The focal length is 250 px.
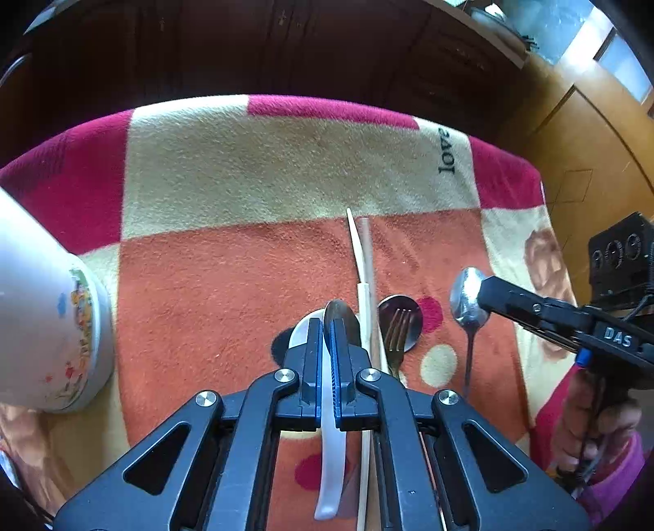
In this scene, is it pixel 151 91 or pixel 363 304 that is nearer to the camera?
pixel 363 304

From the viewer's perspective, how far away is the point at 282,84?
2.227 feet

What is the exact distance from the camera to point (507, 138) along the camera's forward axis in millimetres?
764

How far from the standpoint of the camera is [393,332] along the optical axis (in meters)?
0.157

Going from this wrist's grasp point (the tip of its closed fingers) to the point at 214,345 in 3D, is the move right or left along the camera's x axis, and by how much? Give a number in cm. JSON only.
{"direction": "left", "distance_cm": 6.5}

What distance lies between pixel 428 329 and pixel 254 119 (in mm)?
208

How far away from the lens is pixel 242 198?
0.553ft

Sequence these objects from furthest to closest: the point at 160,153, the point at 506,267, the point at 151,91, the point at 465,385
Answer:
the point at 151,91, the point at 506,267, the point at 465,385, the point at 160,153

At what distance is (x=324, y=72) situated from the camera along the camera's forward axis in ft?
2.152

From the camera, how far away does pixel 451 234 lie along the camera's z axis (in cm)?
22.5

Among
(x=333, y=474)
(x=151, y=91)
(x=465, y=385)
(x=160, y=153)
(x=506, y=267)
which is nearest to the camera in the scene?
(x=333, y=474)

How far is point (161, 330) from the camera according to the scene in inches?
5.04

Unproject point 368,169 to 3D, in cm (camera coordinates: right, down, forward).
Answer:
(3.8, -8.3, 19.8)

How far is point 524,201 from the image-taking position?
0.938ft

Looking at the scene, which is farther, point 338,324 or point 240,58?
point 240,58

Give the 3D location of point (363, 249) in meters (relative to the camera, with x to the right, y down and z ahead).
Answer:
(0.031, -0.014, 0.190)

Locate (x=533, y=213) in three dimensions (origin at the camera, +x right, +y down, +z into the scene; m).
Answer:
(0.336, -0.086, 0.292)

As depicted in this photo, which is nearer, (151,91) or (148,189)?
(148,189)

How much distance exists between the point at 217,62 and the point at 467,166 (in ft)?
2.576

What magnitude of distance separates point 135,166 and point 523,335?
39.2cm

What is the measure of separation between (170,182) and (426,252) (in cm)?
21.4

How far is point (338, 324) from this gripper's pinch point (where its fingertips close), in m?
0.019

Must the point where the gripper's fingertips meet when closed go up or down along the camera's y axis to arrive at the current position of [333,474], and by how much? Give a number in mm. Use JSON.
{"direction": "down", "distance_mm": 81}

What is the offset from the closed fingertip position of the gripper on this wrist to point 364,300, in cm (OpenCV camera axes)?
(2.7, -1.3, 3.4)

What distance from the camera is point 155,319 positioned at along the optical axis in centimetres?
12.9

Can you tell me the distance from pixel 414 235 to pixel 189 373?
20.2cm

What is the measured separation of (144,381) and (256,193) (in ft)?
0.486
